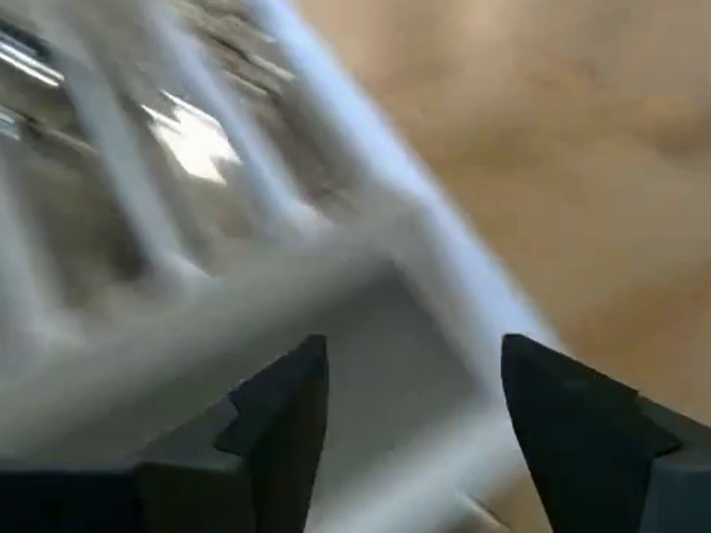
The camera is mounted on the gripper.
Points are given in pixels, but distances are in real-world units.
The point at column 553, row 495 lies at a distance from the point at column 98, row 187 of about 22.2 cm.
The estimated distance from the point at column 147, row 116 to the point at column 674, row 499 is 26.5 cm.
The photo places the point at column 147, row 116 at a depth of 25.0 cm.
